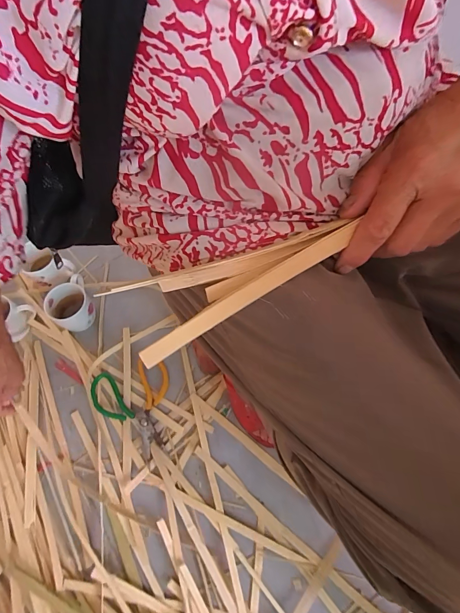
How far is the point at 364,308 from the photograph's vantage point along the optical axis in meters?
0.274

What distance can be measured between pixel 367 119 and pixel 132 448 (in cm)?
59.8

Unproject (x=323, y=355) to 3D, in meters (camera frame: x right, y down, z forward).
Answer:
(0.064, 0.033, 0.238)

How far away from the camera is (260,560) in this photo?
21.63 inches

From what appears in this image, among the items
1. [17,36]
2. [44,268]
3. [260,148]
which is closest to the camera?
[17,36]

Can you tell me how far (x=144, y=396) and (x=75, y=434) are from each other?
0.138m

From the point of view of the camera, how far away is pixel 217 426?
2.052ft

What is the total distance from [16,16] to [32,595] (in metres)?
0.701

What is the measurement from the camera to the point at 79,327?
26.37 inches

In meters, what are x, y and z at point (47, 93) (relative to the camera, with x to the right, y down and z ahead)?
(-0.108, -0.126, 0.191)

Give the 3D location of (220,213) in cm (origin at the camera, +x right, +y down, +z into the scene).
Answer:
(-0.8, -6.9, 24.8)

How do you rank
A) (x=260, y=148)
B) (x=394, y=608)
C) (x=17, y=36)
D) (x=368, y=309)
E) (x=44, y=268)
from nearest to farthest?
1. (x=17, y=36)
2. (x=260, y=148)
3. (x=368, y=309)
4. (x=394, y=608)
5. (x=44, y=268)

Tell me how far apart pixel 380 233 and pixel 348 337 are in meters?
0.077

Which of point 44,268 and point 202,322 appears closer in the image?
point 202,322

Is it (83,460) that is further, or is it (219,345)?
(83,460)

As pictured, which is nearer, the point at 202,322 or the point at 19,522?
the point at 202,322

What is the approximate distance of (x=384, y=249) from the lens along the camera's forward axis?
259 mm

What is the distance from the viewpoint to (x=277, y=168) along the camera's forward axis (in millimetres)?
234

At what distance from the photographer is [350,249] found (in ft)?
0.854

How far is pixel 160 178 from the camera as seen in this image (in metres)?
0.246

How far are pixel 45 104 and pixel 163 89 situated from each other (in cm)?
7.4

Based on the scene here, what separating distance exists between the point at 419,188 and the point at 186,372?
51.7 centimetres

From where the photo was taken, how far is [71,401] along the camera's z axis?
63.9 centimetres
